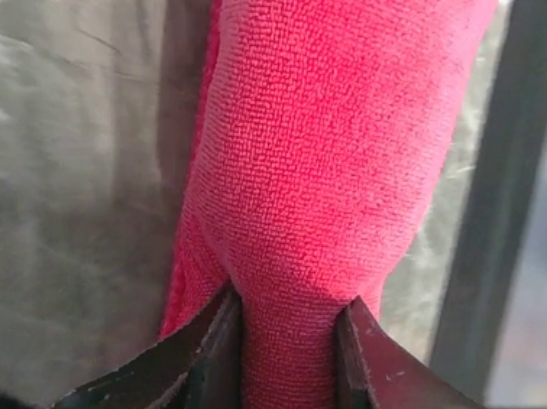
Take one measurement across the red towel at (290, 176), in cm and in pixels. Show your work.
Real size ≈ 5.3 cm
Edge pixels: (193, 150), (422, 213)
Size in pixels = √((422 − 193)² + (213 − 150)²) = 238 px
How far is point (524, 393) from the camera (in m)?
0.545
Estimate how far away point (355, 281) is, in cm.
12.4
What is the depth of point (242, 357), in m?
0.126
